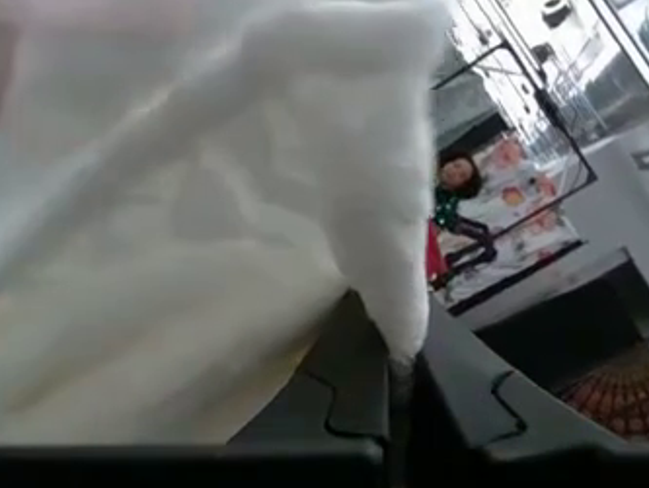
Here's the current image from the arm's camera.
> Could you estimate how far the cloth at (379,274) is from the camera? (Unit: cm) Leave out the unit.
9.4
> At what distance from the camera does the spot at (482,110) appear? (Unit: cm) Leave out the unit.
468.2
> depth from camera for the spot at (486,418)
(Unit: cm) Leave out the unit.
6.4
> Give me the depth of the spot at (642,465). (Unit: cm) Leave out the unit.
3.6
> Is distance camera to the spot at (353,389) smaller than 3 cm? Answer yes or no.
no
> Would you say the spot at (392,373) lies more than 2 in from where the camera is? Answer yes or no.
yes
